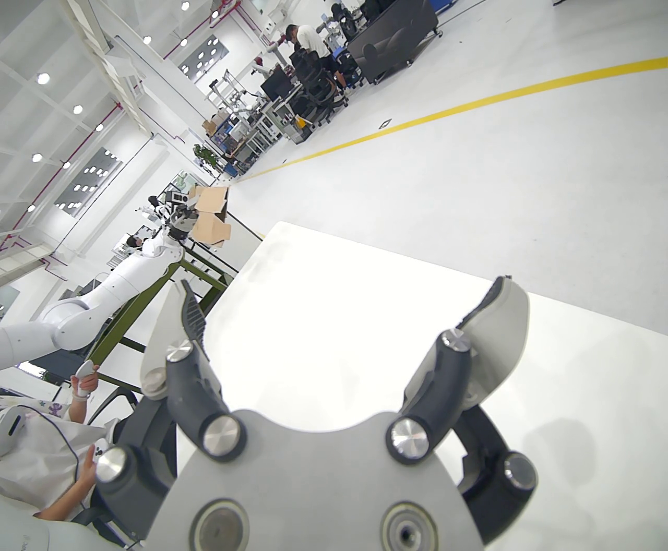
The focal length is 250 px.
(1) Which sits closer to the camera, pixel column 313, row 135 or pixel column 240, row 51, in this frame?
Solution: Pixel column 313, row 135.
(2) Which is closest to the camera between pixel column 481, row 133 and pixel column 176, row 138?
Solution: Pixel column 481, row 133.
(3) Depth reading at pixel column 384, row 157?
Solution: ~6.6 ft.
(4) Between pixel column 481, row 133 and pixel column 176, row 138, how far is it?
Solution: ~20.3 ft.
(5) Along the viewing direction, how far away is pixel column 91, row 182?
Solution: ~16.5 ft.
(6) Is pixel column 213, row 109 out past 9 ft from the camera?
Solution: Yes.
